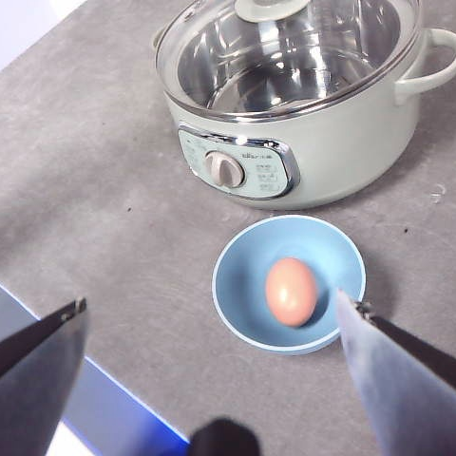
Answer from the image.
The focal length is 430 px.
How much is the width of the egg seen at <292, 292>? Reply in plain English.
The breadth of the egg seen at <292, 292> is about 42mm.
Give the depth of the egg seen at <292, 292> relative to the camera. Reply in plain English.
The range from the camera to the egg seen at <292, 292> is 349mm.
